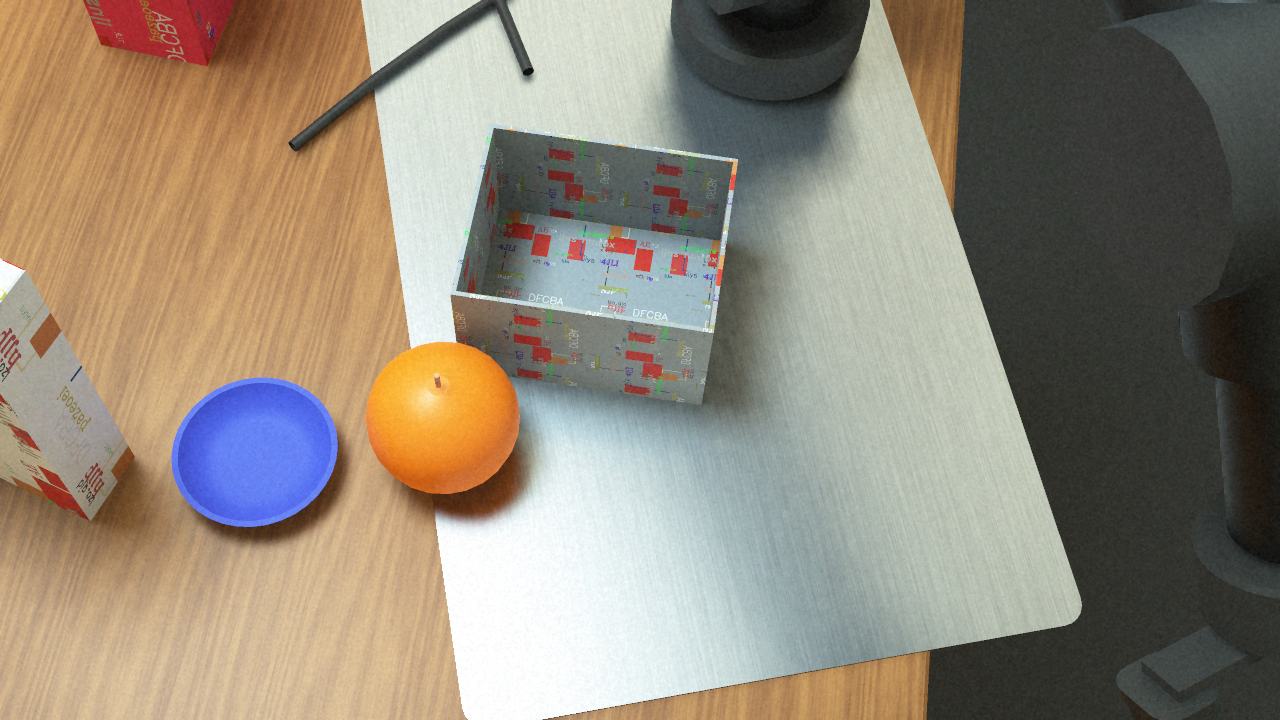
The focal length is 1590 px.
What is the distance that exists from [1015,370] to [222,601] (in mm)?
986

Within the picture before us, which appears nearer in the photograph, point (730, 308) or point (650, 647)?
point (650, 647)

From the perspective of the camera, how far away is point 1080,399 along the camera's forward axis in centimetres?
153.1

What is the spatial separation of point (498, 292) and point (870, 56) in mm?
261

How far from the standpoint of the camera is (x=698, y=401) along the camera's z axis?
79.1cm

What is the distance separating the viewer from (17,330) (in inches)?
24.63

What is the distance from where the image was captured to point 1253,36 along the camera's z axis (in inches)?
16.67

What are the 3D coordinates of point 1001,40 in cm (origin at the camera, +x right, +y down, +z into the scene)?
(39.5, -34.9, 173.4)

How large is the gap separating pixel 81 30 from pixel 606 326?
0.374 meters

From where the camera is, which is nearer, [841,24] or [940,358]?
[940,358]

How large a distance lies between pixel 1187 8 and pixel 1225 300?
0.283 ft

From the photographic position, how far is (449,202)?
0.844m

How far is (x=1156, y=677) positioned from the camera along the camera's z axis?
535mm

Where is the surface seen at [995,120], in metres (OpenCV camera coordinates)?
(0.377, -0.254, 1.683)

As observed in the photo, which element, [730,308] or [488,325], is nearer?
[488,325]

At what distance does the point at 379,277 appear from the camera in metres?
0.822

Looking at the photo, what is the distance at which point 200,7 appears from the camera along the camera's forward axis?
0.852 metres
